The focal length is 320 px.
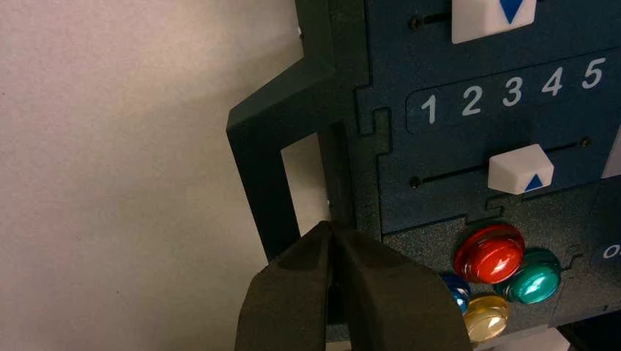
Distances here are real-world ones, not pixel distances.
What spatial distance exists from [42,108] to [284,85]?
14.7cm

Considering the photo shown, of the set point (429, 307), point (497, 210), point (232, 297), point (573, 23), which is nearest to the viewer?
point (429, 307)

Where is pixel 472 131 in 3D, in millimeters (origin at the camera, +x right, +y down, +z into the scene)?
(59, -17, 115)

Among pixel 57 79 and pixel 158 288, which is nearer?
pixel 57 79

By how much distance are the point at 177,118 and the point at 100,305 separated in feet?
0.54

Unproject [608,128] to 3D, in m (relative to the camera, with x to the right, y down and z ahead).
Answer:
(0.118, -0.019, 0.124)

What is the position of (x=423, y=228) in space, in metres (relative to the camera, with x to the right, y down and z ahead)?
(0.048, 0.022, 0.134)

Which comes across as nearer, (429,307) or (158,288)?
(429,307)

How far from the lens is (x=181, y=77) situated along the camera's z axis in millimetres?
173

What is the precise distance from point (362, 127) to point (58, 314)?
27.0 cm

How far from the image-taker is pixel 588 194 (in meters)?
0.14

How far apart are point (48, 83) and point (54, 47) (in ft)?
0.06

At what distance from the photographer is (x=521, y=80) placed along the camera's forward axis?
0.11 meters

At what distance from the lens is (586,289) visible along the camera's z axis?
0.18m

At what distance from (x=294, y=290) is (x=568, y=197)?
13.6 centimetres

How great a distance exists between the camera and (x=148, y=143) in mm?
187

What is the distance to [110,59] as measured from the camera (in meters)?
0.16

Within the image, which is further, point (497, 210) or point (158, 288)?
point (158, 288)

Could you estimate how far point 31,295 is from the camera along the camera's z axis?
0.22 meters

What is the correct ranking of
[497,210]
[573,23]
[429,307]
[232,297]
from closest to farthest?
1. [429,307]
2. [573,23]
3. [497,210]
4. [232,297]

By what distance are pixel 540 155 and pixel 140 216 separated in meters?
0.22

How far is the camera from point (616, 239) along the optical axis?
0.16 meters

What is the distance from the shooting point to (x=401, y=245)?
0.14 metres
